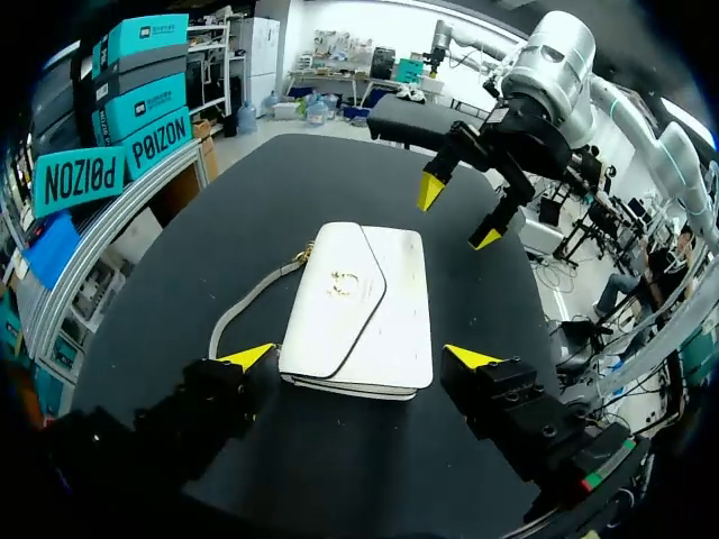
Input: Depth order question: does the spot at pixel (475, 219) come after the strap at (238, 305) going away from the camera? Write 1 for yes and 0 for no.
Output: 1
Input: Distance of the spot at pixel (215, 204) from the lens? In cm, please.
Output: roughly 40 centimetres
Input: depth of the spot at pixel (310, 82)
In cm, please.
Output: roughly 349 centimetres
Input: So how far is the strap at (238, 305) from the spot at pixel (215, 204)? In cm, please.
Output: roughly 26 centimetres
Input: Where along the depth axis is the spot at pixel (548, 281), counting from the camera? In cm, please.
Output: roughly 153 centimetres
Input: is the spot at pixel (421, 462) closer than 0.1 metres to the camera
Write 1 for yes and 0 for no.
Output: 0
